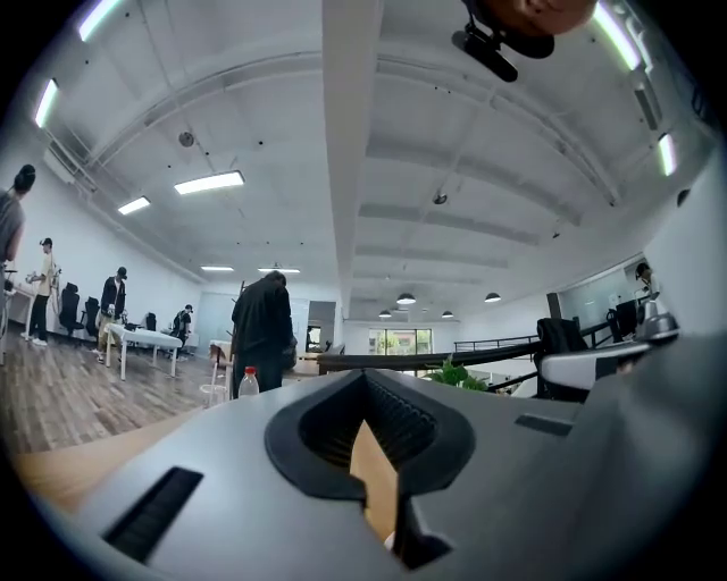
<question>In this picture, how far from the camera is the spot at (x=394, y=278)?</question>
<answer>Depth: 651.2 centimetres.</answer>
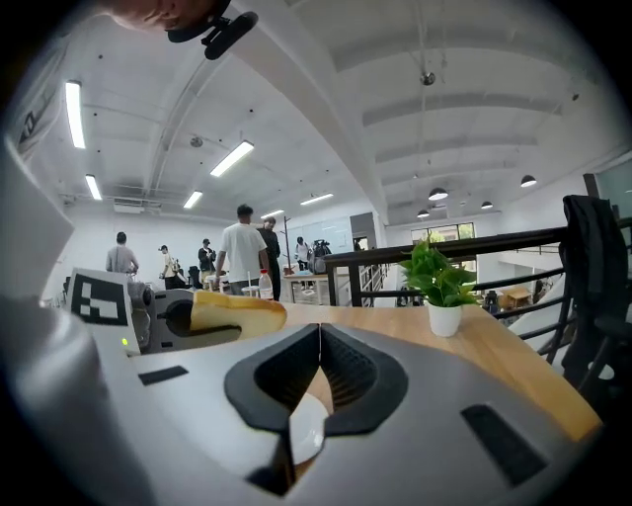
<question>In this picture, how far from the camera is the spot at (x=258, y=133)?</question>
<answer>Depth: 265.0 centimetres.</answer>
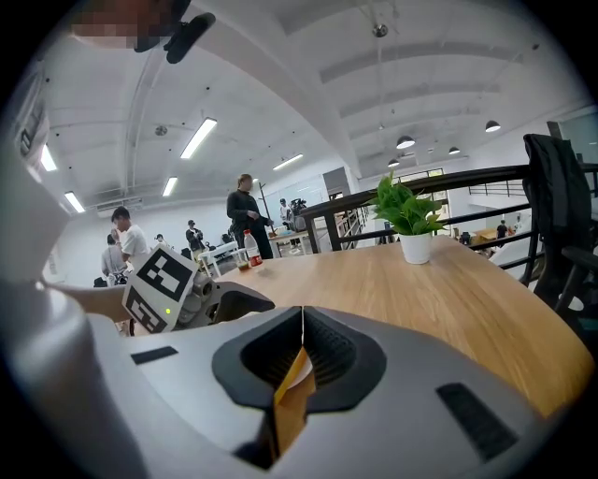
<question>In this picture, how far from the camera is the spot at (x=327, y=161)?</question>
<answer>Depth: 524.5 centimetres.</answer>
